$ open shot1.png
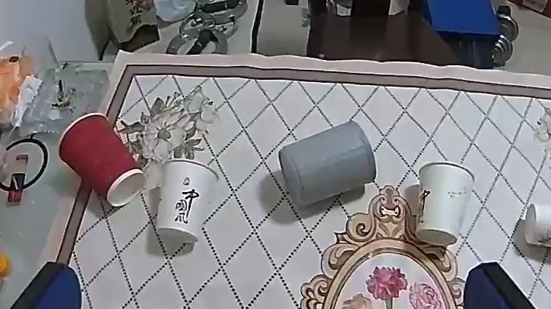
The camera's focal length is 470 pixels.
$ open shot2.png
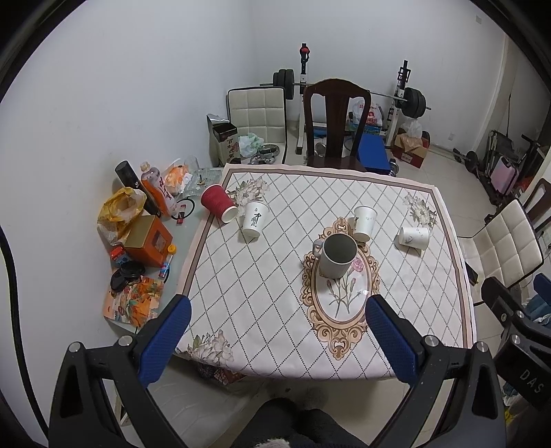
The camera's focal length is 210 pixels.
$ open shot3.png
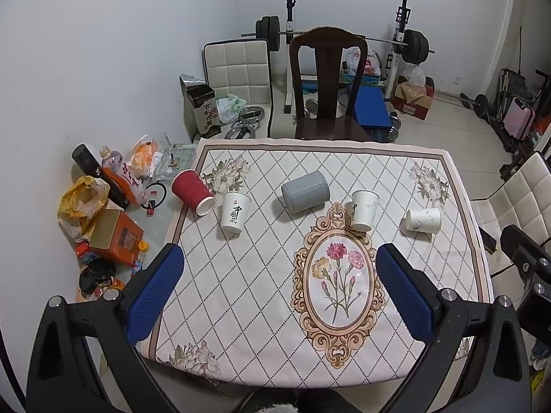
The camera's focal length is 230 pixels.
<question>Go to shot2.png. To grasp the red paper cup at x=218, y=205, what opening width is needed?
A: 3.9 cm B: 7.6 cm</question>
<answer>B</answer>
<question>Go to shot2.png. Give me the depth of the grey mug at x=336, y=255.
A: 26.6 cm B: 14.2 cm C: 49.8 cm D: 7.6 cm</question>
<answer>C</answer>
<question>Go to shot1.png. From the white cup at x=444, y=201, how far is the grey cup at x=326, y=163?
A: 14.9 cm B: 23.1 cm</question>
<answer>A</answer>
